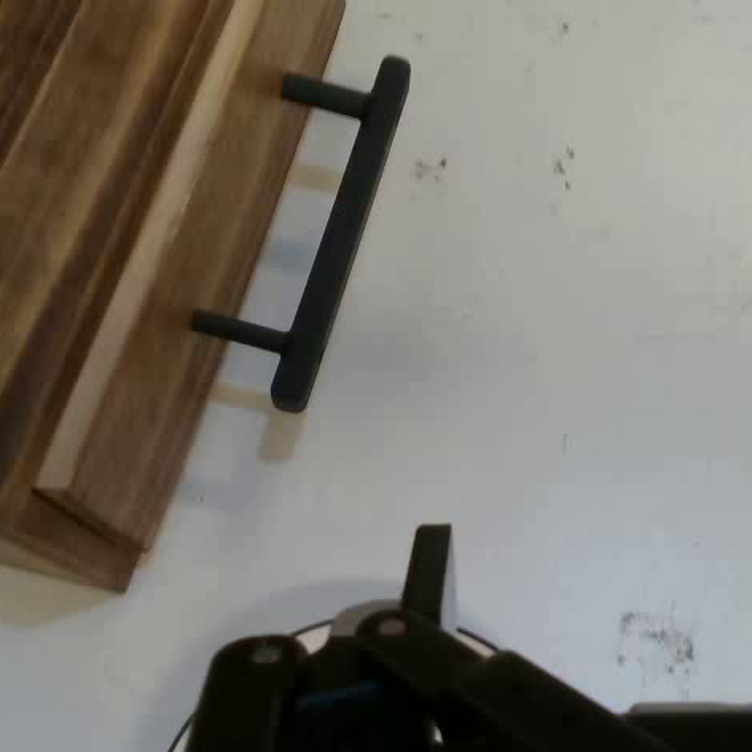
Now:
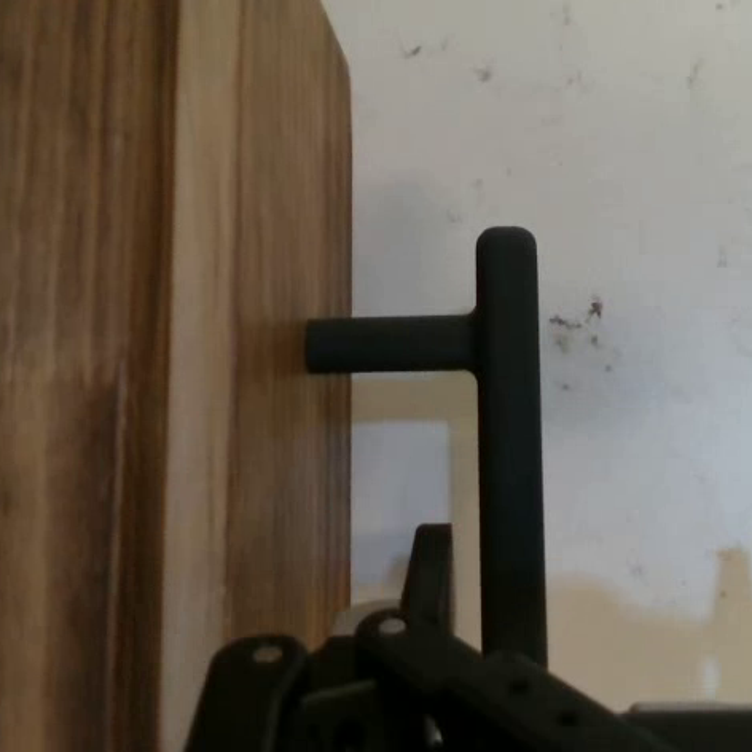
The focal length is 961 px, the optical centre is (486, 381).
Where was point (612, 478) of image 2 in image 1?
[423, 247]
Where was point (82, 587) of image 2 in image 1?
[169, 67]
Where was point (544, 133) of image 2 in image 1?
[441, 74]
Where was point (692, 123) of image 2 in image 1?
[521, 91]
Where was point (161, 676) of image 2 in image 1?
[187, 118]
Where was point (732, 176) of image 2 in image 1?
[534, 121]
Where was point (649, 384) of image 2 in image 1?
[458, 207]
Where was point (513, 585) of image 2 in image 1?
[349, 205]
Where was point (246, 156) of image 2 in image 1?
out of view
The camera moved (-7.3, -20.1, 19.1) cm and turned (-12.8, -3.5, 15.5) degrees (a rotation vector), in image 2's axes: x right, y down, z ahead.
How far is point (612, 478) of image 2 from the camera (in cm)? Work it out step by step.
Same point in image 1: (423, 247)
Lens distortion: small
With the camera's turn undone = (423, 247) rotated by (12.8, 3.5, -15.5) degrees = (414, 36)
Shift in y = 36 - 478 = -442 px
Pixels from centre = 36 - 381 = -345 px
Depth = (focal length * move down - pixels from centre * move ahead) / shift = (961 * (-20.1) - (-345) * 19.1) / (-442) = (-19316.1 - (-6589.5)) / (-442) = -12726.6 / (-442) = 28.8 cm
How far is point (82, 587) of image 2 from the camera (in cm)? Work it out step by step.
Same point in image 1: (169, 67)
Lens distortion: small
With the camera's turn undone = (169, 67) rotated by (12.8, 3.5, -15.5) degrees = (99, -80)
Shift in y = -80 - 587 = -667 px
Pixels from centre = -80 - 381 = -461 px
Depth = (focal length * move down - pixels from centre * move ahead) / shift = (961 * (-20.1) - (-461) * 19.1) / (-667) = (-19316.1 - (-8805.1)) / (-667) = -10511 / (-667) = 15.8 cm
